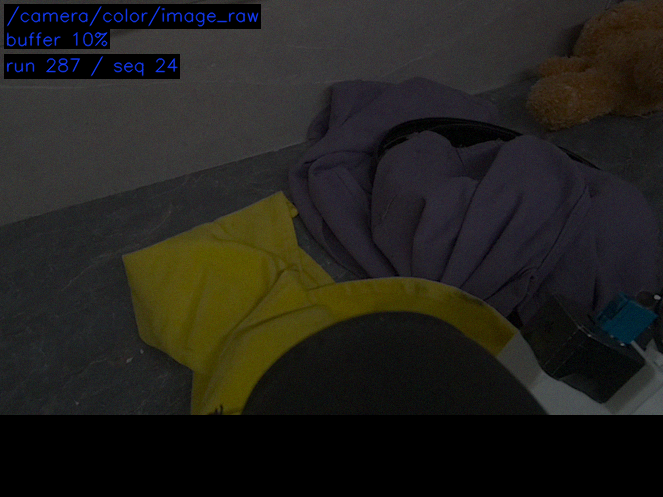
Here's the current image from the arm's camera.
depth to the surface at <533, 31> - 31.6 in.
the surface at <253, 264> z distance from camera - 17.8 in.
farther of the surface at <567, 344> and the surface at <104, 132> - The surface at <104, 132>.
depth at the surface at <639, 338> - 9.0 in.
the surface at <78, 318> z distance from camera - 17.7 in.
